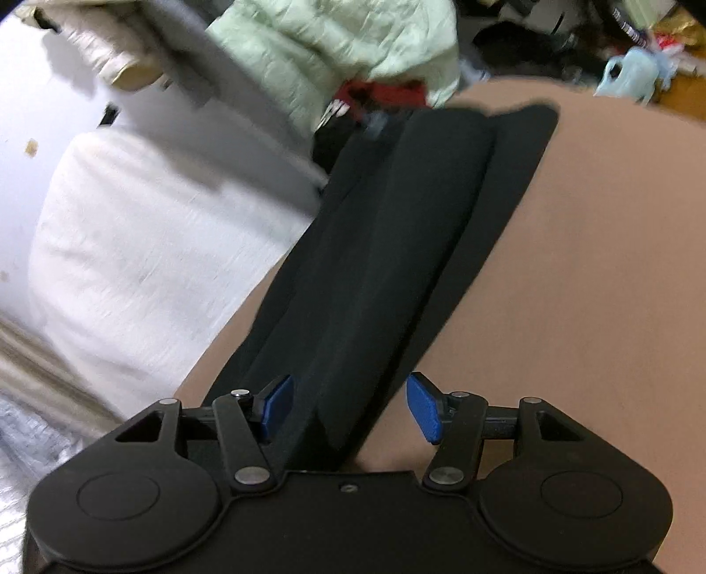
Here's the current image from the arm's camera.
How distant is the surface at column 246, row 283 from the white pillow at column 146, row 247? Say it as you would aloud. Two hundred thirty-nine millimetres
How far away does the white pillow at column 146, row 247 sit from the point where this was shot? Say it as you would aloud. Six hundred two millimetres
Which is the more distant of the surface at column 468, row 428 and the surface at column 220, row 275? The surface at column 220, row 275
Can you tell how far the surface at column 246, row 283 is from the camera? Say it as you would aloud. Six hundred eighty-three millimetres
